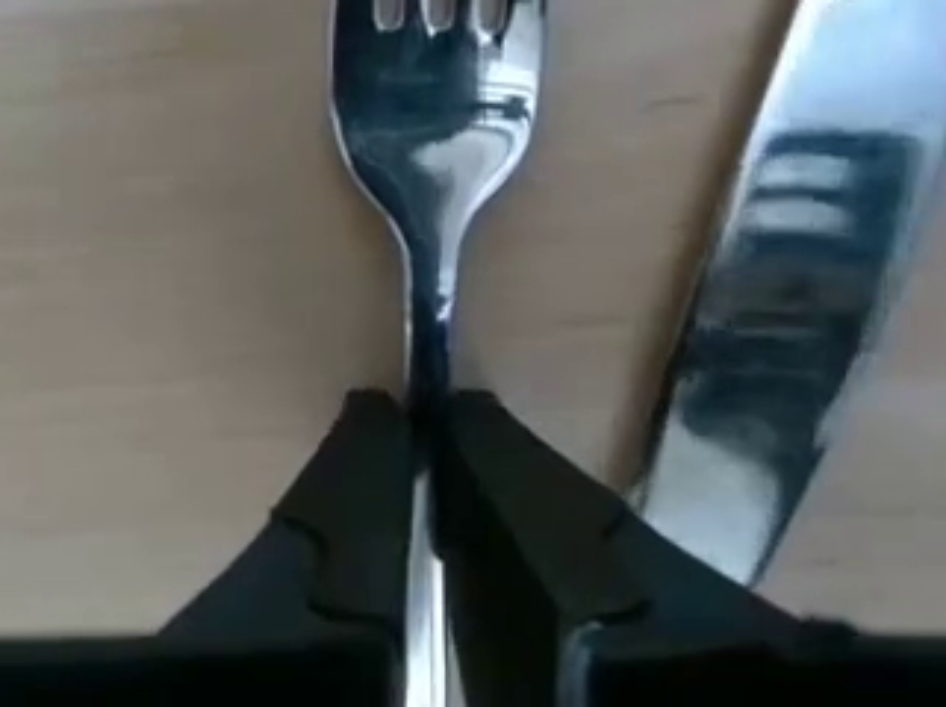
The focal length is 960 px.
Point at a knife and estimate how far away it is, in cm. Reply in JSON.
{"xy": [882, 51], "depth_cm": 9.4}
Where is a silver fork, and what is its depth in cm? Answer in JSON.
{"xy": [437, 66], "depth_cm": 9.4}
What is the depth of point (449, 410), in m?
0.096
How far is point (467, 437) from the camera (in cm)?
8.9
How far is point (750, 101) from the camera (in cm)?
9.7
